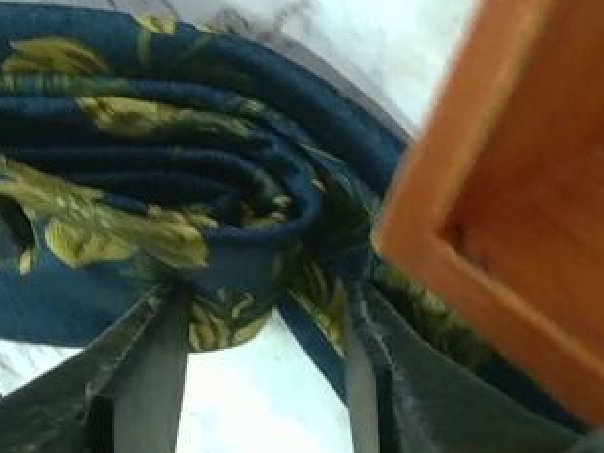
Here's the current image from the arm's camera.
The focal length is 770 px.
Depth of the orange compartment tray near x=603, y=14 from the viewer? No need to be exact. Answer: approximately 8cm
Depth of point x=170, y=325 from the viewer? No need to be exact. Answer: approximately 13cm
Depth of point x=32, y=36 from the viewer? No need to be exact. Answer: approximately 14cm
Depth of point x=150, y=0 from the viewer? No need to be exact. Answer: approximately 18cm
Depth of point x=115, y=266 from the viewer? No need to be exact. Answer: approximately 14cm
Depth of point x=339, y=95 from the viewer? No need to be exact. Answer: approximately 14cm
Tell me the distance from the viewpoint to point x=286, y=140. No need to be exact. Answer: approximately 15cm
